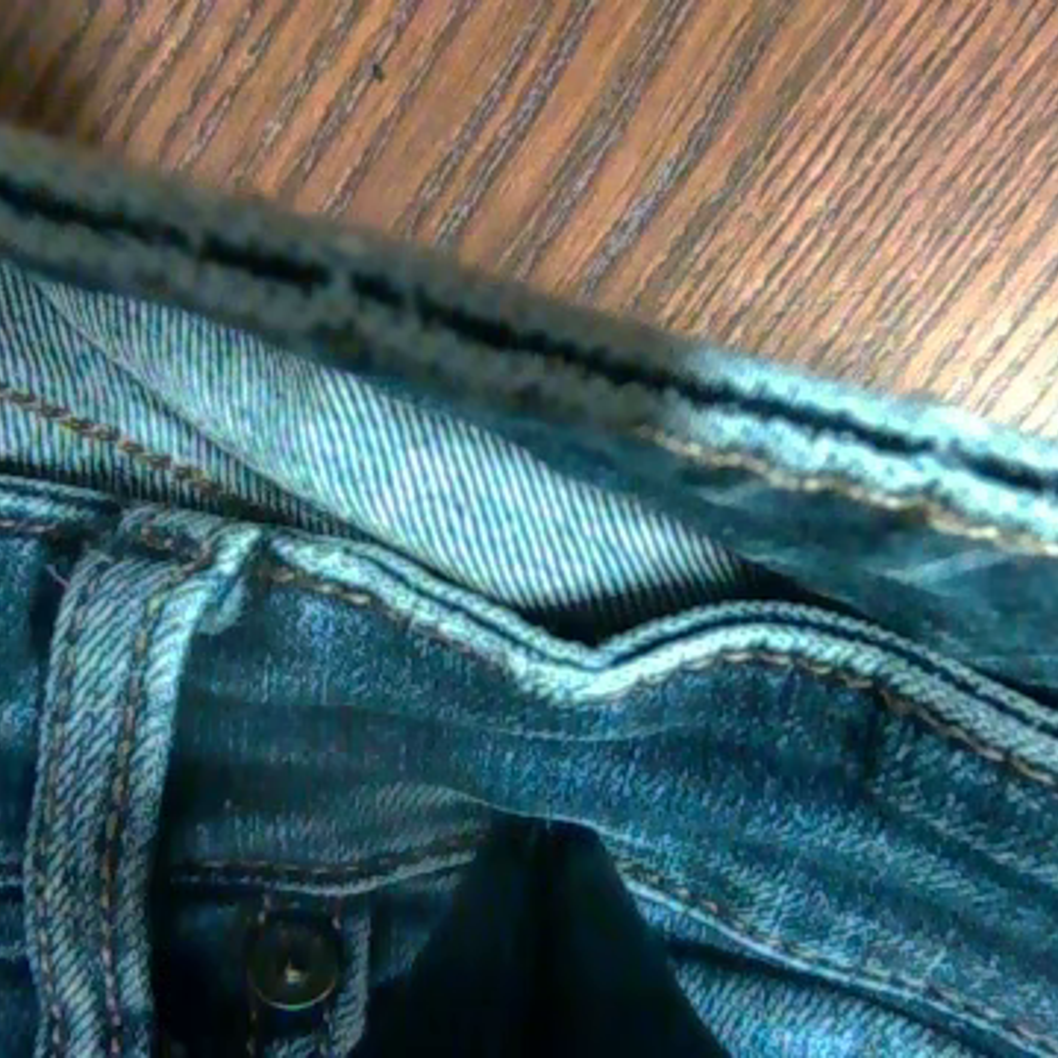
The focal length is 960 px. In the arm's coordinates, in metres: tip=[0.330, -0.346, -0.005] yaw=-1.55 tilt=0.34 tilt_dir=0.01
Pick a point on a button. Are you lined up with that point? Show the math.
Button: at (295, 959)
Spot straight below the gripper: (536, 853)
Error right in the picture ≈ -0.025 m
Error up in the picture ≈ -0.011 m
Picture right, in the arm's axes = (cos(yaw), sin(yaw)) = (cos(-1.55), sin(-1.55)) = (0.021, -1.000)
Picture up, in the arm's axes = (-sin(yaw), cos(yaw)) = (1.000, 0.021)
Move = error right × picture right + error up × picture up = -0.025 × (0.021, -1.000) + (-0.011) × (1.000, 0.021) = (-0.012, 0.025) m
Target = tip + move = (0.330, -0.346) + (-0.012, 0.025) = (0.318, -0.321) m
Length of the move = √((-0.012)² + 0.025²) = 0.028 m
Lined up (within 0.02 m)? 0.028 ≥ 0.02, so no
